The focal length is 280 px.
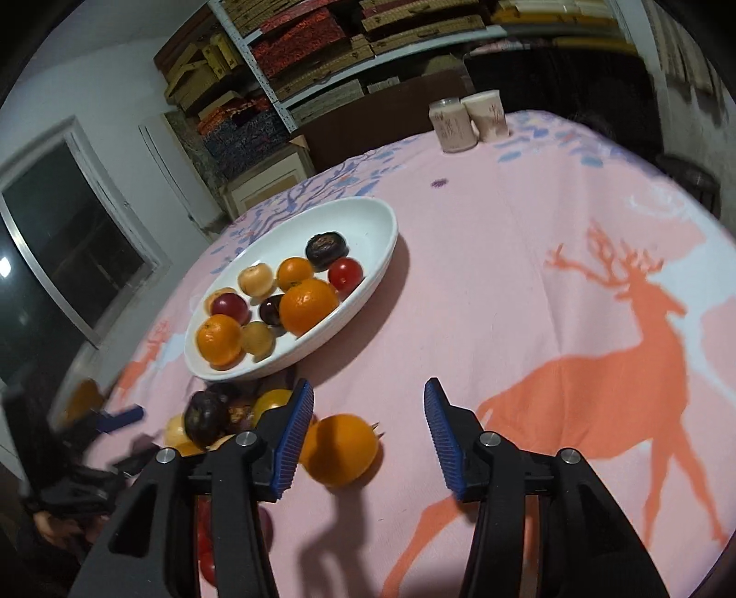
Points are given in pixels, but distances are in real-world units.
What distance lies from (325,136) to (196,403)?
1398mm

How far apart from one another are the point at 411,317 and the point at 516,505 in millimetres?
155

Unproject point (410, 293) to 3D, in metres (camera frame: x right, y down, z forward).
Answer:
(0.031, -0.015, 0.216)

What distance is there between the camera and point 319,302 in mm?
191

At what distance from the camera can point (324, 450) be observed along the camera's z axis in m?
0.122

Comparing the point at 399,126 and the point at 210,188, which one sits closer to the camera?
the point at 399,126

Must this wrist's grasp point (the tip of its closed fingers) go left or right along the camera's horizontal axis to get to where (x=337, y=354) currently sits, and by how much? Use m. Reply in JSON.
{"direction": "left", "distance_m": 0.025}

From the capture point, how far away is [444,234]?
251mm

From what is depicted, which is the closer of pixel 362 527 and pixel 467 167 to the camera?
pixel 362 527

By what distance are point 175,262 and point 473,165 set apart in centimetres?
152.2

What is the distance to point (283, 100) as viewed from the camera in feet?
3.594

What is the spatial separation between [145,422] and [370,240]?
1.099ft

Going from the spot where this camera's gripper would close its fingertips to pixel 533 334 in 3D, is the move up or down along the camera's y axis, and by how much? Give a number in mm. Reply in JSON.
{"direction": "up", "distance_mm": 25}

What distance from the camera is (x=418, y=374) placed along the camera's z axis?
0.162 meters

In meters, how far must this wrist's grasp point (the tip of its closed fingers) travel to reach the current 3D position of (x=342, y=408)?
0.049

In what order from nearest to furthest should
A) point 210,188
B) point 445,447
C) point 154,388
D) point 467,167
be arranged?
1. point 445,447
2. point 154,388
3. point 467,167
4. point 210,188

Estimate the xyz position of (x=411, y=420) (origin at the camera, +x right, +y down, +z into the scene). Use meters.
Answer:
(0.022, 0.057, 0.143)

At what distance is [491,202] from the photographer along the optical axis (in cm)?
25.5

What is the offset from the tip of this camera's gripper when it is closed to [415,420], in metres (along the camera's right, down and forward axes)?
(0.023, 0.020, 0.013)

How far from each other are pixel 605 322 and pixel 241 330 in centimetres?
27.8

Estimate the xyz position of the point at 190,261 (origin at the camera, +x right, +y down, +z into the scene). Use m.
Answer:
(-1.018, -0.297, 1.352)

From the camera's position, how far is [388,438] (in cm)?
14.2

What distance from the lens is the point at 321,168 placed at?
130.8cm

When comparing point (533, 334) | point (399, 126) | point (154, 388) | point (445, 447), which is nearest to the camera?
point (445, 447)

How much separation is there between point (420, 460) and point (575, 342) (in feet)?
0.333

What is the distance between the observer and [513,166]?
29.1 cm

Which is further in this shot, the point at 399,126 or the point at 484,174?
the point at 399,126
